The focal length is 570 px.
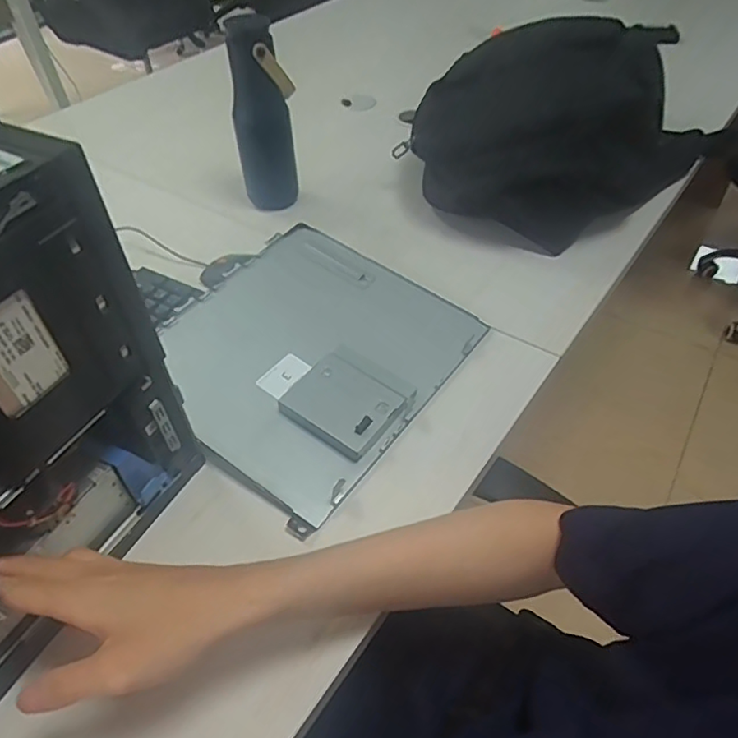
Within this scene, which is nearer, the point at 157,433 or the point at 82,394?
the point at 82,394

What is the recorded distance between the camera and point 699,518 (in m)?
0.357

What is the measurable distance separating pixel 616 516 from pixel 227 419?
336 mm

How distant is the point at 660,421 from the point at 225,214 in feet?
4.066

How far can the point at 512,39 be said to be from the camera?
30.13 inches

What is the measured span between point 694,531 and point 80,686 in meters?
0.365

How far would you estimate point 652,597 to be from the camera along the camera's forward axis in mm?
339

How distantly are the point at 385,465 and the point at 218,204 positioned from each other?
0.494m

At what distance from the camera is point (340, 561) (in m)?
0.360

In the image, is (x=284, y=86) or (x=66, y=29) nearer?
(x=284, y=86)

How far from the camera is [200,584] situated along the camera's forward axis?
1.101 feet

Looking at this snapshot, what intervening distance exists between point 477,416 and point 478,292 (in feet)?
0.677

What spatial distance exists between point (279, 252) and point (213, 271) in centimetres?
8.3

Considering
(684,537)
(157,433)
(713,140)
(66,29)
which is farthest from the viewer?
(66,29)

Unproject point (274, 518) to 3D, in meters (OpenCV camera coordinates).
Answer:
(-0.079, 0.125, 0.474)

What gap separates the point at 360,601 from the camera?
372 mm

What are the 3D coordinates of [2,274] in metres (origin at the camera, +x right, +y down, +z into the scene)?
(-0.189, -0.049, 0.299)

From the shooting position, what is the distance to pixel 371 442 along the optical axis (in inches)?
20.25

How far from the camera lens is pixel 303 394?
53.1cm

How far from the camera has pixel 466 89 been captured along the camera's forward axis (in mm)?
810

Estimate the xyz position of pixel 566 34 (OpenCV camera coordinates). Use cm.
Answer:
(26.4, -44.4, 78.3)

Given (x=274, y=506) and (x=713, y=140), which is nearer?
(x=274, y=506)

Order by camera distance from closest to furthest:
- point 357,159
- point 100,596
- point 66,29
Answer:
point 100,596 → point 357,159 → point 66,29
